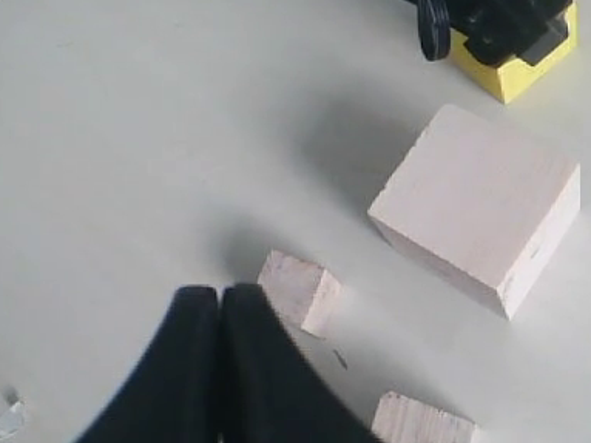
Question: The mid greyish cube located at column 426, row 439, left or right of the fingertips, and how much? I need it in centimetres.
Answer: It's 11.5 centimetres to the right.

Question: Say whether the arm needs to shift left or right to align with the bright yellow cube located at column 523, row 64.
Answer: It's right for the bright yellow cube located at column 523, row 64.

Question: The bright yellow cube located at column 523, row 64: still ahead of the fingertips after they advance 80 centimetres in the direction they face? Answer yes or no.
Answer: No.

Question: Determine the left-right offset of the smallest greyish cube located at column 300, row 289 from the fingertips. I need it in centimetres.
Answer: Should be 5.8 centimetres to the right.

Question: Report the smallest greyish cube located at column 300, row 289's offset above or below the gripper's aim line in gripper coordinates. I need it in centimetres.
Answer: The gripper's vertical error to the smallest greyish cube located at column 300, row 289, expressed in its own frame, is 18.5 centimetres down.

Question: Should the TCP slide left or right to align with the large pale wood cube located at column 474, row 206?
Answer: Looks like right.

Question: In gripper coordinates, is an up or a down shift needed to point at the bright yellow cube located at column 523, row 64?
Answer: For pointing at the bright yellow cube located at column 523, row 64, the required vertical shift in the tool frame is down.

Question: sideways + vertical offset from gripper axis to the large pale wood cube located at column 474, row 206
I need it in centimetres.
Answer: In the tool frame, pointing the fingers straight at the large pale wood cube located at column 474, row 206 calls for a shift of 14.4 centimetres to the right and 10.7 centimetres down.

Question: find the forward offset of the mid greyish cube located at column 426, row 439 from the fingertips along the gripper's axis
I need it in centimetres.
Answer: Estimated 22.0 centimetres.

